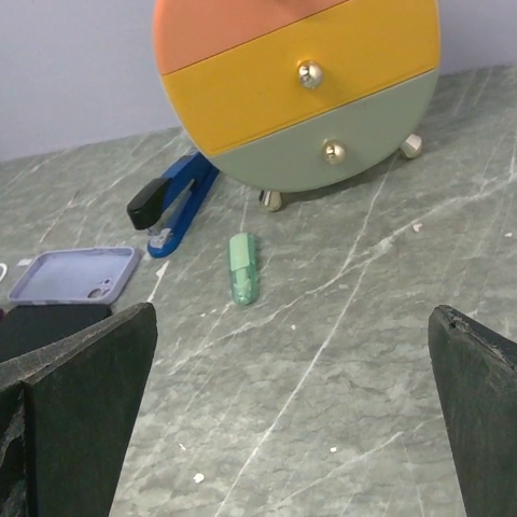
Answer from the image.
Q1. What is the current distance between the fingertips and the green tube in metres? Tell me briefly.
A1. Looks like 0.307 meters.

